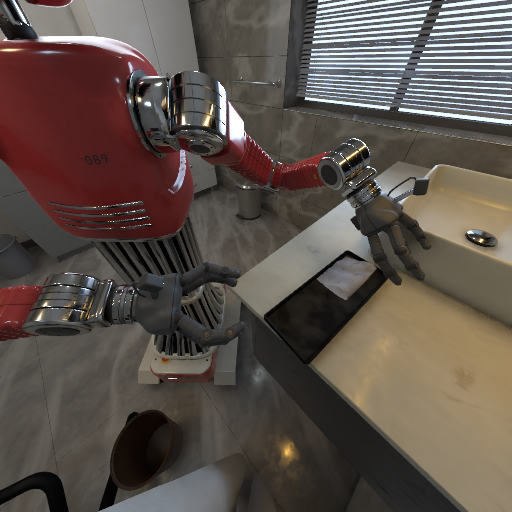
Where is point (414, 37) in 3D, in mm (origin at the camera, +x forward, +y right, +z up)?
(925, 764, 1053)

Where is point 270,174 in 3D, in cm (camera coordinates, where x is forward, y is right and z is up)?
(62.6, 4.7, 26.6)

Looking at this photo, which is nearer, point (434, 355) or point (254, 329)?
point (434, 355)

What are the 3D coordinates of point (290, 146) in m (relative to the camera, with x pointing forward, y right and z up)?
(1.544, 0.278, 0.881)

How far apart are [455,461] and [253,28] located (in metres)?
2.116

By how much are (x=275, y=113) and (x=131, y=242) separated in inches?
59.95

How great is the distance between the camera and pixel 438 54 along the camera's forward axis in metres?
0.896

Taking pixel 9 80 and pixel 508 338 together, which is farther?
pixel 508 338

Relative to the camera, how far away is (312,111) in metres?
1.356

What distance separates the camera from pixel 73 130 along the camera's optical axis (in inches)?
12.49

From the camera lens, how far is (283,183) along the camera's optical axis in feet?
1.890

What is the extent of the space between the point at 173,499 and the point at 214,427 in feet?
3.217

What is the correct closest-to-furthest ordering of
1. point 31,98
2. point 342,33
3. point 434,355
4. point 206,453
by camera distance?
point 31,98, point 434,355, point 206,453, point 342,33

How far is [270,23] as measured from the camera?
47.64 inches

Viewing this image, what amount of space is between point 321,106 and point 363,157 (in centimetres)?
140.0

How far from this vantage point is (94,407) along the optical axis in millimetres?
949

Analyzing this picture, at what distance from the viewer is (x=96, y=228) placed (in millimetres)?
441

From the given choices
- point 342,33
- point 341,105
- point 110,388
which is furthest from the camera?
point 341,105

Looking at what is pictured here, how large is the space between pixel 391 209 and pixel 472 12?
1.205m

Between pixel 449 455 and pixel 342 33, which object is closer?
pixel 449 455

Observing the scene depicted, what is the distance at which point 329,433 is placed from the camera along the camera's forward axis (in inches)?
22.64

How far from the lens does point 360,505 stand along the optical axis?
2.211 feet

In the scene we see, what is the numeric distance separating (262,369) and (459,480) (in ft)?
2.945
